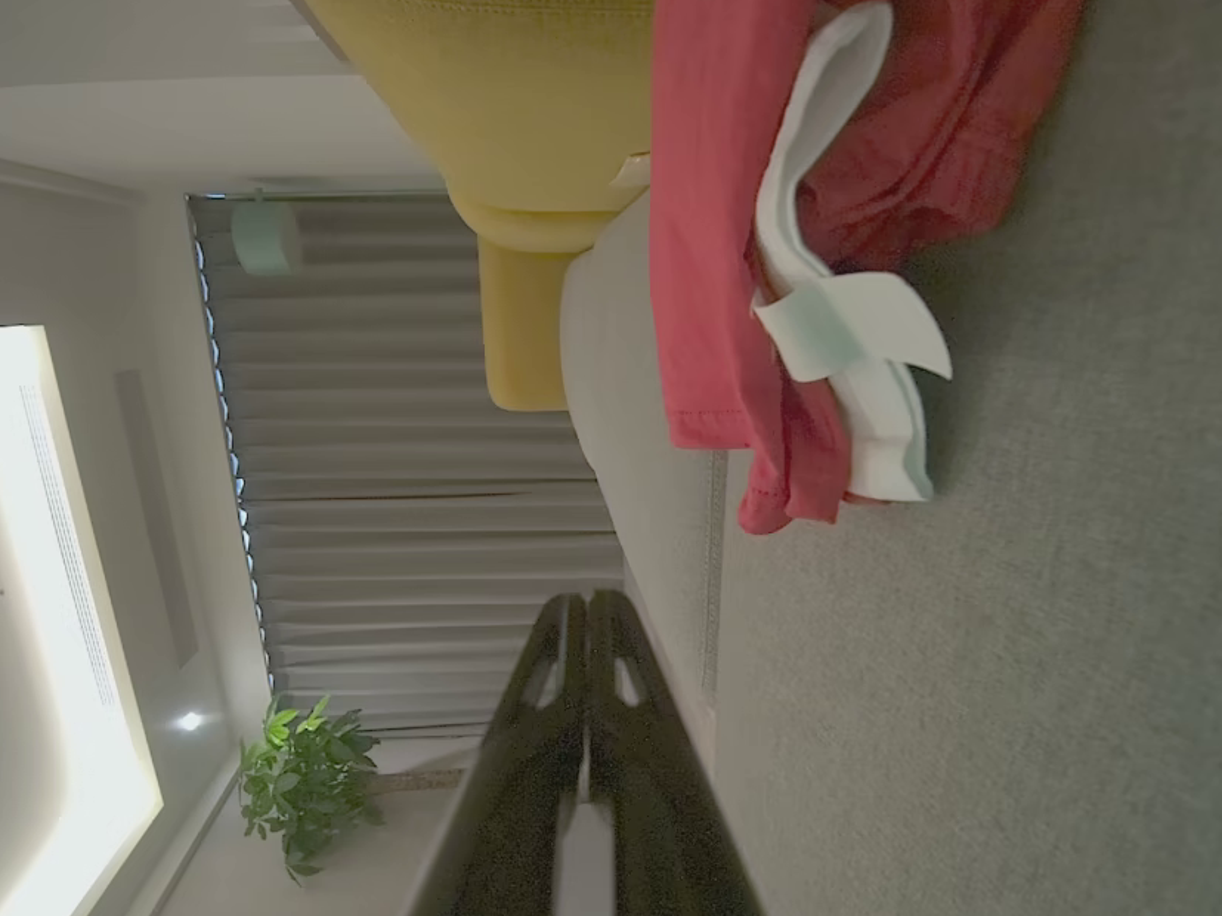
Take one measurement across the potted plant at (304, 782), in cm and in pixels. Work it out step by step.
Actual size: about 74.2 cm
Endpoints: (247, 827), (368, 734)
Apparent size = sqrt((368 - 247)^2 + (827 - 734)^2) = 153 px
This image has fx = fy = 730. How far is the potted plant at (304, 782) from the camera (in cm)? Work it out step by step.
Distance from the camera = focal length * actual size / apparent size = 730 * 74.2 / 153 = 354.0 cm
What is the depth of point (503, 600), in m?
4.211
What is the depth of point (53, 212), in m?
2.871
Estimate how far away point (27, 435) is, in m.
2.897
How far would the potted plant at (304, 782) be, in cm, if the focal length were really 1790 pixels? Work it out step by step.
Distance from the camera = focal length * actual size / apparent size = 1790 * 74.2 / 153 = 868.1 cm
